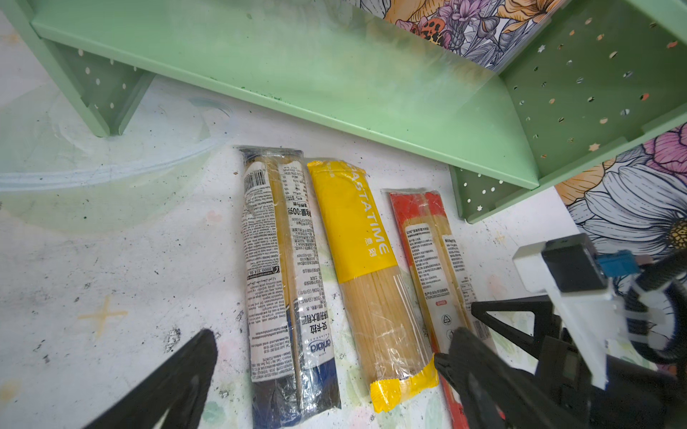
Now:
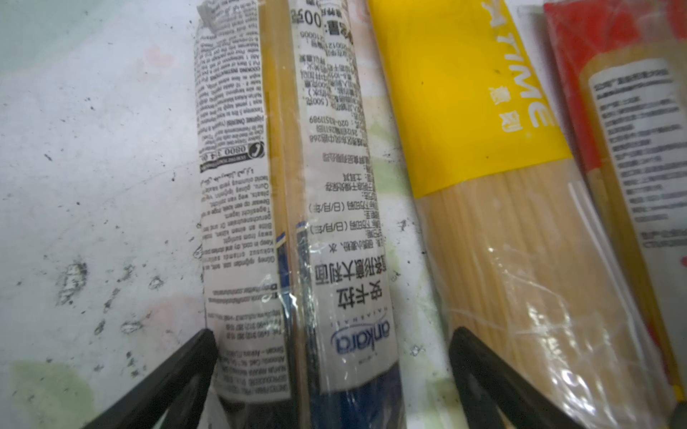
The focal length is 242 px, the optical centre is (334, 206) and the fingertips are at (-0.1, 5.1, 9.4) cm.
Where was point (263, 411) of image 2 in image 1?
[282, 380]
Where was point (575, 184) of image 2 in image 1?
[396, 276]
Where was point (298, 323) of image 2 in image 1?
[296, 341]
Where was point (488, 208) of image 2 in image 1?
[365, 288]
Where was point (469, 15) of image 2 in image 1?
[356, 207]
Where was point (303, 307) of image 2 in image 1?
[298, 334]
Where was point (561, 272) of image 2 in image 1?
[391, 311]
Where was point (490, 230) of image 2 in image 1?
[366, 297]
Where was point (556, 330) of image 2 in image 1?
[389, 334]
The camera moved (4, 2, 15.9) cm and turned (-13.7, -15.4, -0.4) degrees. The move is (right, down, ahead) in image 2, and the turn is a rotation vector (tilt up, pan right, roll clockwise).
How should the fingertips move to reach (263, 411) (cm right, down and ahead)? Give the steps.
Same point in image 1: (282, 380)
Lens distortion: small, but non-square pixels can throw off triangulation
Depth ≈ 8.4 cm
Right of the camera ≈ -2.5 cm
Down from the camera ≈ 6.6 cm
Offset = (right, down, depth) - fingertips = (-2.5, 6.6, 8.4) - (-0.1, 5.1, 9.4) = (-2.4, 1.5, -1.0) cm
Between the fingers? maybe
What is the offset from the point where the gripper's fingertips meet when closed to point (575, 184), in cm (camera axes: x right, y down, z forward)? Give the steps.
Same point in image 1: (396, 276)
Lens distortion: small
Without the rotation = (396, 276) rotated by (13.7, 15.4, 0.4) degrees = (468, 221)
Disparity in x = 468 - 575 = -107 px
Pixels from centre = 468 - 334 = 134 px
Depth = (focal length * move right - pixels from centre * move ahead) / disparity = (242 * 4 - 134 * 15.9) / (-107) = (968 - 2130.6) / (-107) = -1162.6 / (-107) = 10.9 cm
Right of the camera = (x - centre x) * depth / focal length = (575 - 334) * 10.9 / 242 = 10.9 cm
Down from the camera = (y - centre y) * depth / focal length = (184 - 206) * 10.9 / 242 = -1.0 cm
Offset = (right, down, depth) - fingertips = (10.9, -1.0, 10.9) - (-0.1, 5.1, 9.4) = (11.0, -6.1, 1.5) cm
Between the fingers? no
